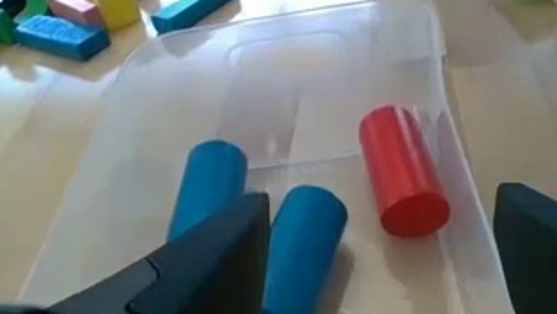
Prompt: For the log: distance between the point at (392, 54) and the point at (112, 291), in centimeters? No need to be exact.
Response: 33

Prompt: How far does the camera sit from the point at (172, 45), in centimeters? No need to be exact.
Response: 44

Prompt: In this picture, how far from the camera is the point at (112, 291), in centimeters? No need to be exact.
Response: 7

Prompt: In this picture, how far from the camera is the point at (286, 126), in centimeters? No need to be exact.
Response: 34

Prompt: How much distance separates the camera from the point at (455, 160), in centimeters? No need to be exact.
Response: 29

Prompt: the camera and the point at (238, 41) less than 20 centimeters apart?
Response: No

